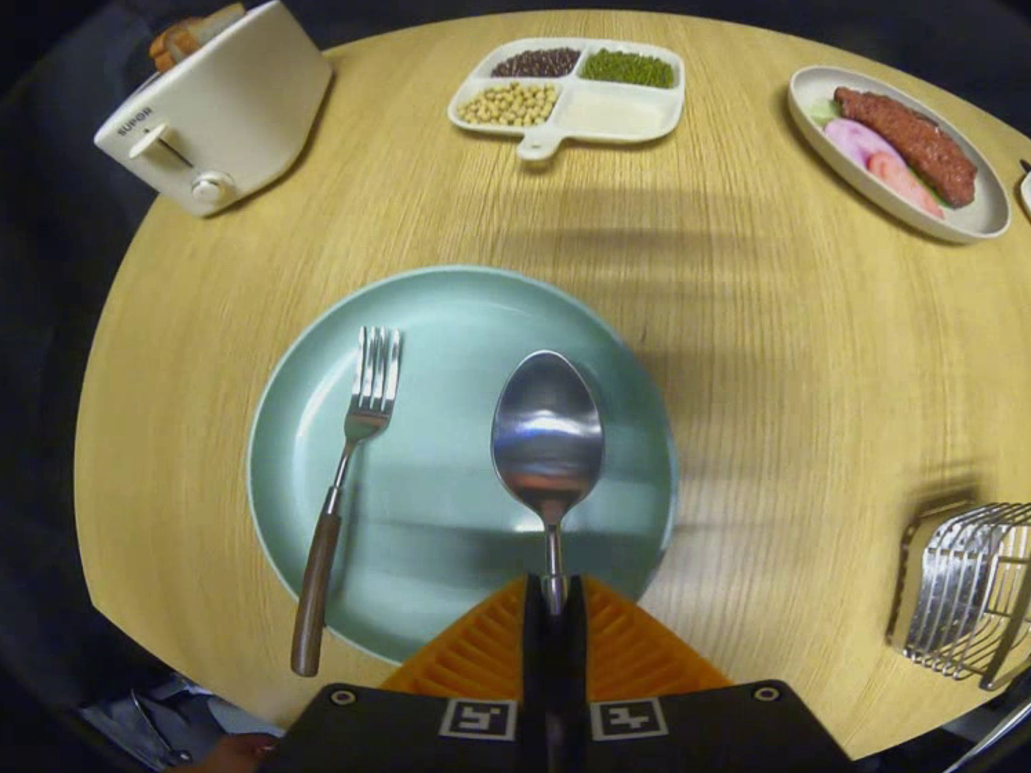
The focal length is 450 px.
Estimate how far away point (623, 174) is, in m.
0.239
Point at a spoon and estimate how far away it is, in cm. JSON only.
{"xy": [548, 441], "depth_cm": 15.7}
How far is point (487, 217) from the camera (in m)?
0.243
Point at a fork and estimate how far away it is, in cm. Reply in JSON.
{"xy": [383, 341], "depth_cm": 21.8}
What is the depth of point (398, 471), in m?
0.212
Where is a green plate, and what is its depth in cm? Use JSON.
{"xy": [443, 537], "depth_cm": 20.4}
